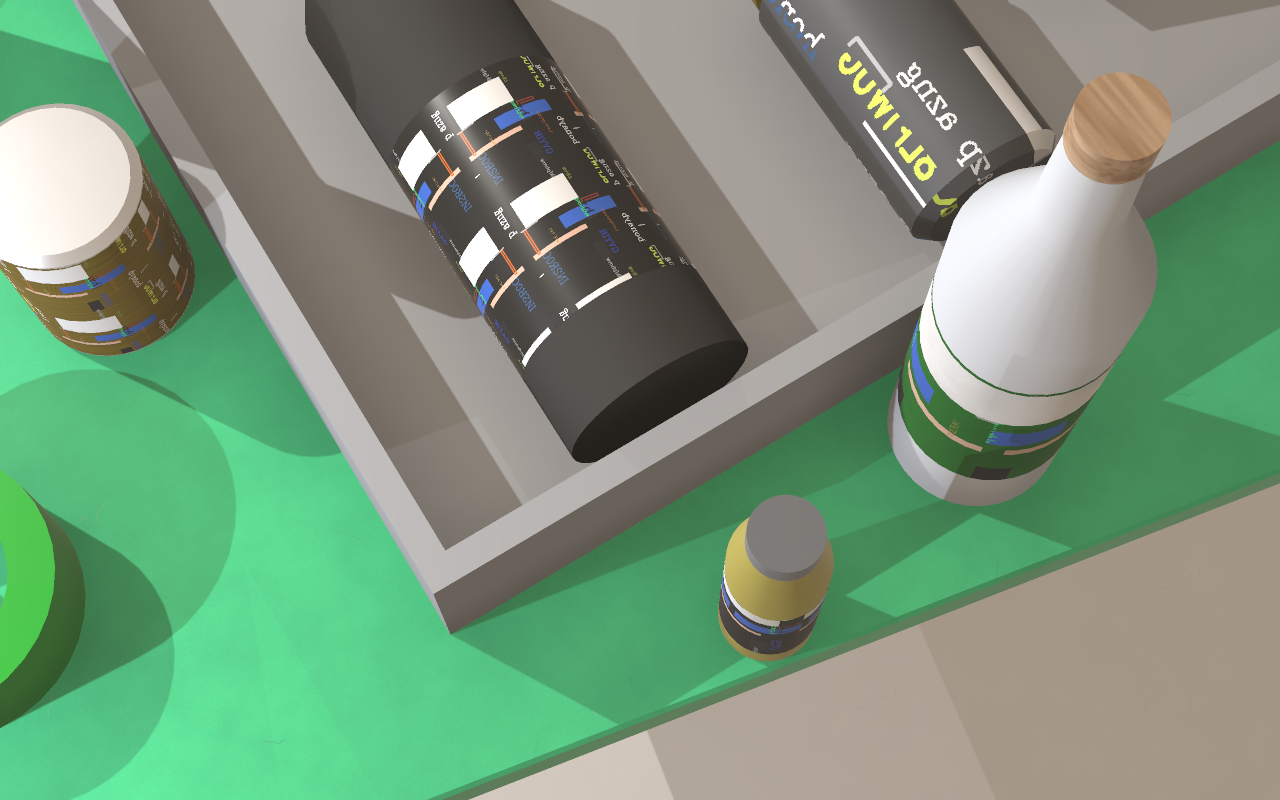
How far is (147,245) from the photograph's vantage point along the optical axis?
84.8 centimetres

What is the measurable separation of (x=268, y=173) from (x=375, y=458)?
0.618ft

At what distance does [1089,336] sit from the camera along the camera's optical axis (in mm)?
708

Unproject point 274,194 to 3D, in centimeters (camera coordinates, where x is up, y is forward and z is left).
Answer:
(9.5, 93.8, 16.9)

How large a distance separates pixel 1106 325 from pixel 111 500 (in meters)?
0.443

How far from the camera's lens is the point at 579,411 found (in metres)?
0.829

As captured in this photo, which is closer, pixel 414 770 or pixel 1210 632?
pixel 414 770

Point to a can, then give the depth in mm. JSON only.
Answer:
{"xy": [89, 232], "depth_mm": 816}

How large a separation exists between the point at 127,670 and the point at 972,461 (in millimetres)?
370

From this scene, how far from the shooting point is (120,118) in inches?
37.57

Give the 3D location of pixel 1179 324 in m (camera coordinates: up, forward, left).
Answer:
(0.034, 0.919, -0.245)

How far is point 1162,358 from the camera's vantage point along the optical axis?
91.4 cm

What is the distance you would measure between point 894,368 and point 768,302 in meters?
0.064

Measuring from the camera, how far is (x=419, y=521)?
0.812 m

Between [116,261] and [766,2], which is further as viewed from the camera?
[766,2]

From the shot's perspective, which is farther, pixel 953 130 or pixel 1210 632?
pixel 1210 632

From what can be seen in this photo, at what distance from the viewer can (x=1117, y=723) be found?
171.2 centimetres

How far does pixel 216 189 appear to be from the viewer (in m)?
0.860
